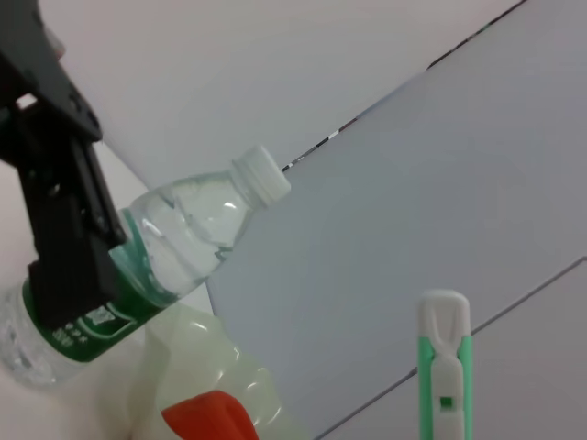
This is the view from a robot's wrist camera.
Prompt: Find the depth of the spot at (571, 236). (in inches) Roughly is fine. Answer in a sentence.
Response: Looking through the camera, the spot at (571, 236) is about 20 inches away.

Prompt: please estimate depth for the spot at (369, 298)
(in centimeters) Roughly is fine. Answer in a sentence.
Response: From where the picture was taken, the spot at (369, 298) is about 57 centimeters away.

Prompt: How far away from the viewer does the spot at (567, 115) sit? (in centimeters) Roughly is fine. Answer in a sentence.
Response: In camera coordinates, the spot at (567, 115) has a depth of 60 centimeters.

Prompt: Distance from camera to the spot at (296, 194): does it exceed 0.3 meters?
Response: yes

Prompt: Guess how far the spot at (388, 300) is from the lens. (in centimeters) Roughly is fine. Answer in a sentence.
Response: The spot at (388, 300) is at a depth of 56 centimeters.

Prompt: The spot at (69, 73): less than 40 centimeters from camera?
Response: no

